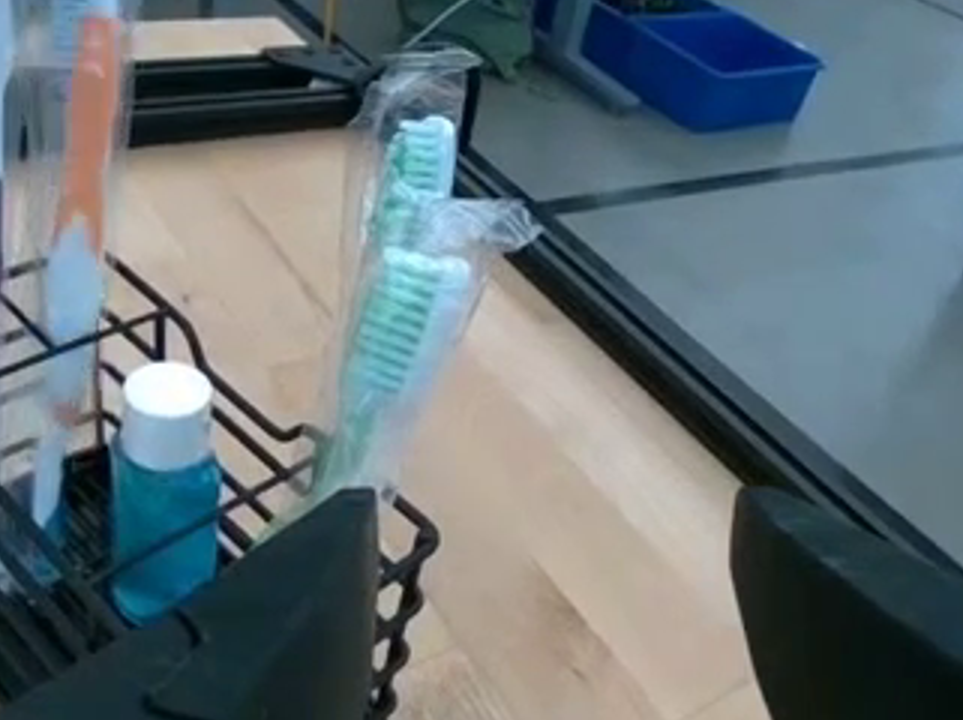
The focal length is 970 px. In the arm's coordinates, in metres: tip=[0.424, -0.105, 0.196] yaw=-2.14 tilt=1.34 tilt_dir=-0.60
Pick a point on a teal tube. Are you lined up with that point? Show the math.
Teal tube: pixel (163, 490)
Where the gripper would land if lowered straight down: below the image
Gap right in the image ~ -0.076 m
Gap up in the image ~ 0.113 m
Image right, in the arm's axes = (cos(yaw), sin(yaw)) = (cos(-2.14), sin(-2.14)) = (-0.539, -0.842)
Image up, in the arm's axes = (-sin(yaw), cos(yaw)) = (0.842, -0.539)
Move = gap right * image right + gap up * image up = -0.076 * (-0.539, -0.842) + 0.113 * (0.842, -0.539) = (0.136, 0.003) m
New position = tip + move = (0.424, -0.105) + (0.136, 0.003) = (0.560, -0.102) m
Distance to move = sqrt(0.136**2 + 0.003**2) = 0.136 m
Lined up (within 0.02 m)? 0.136 >= 0.02, so no
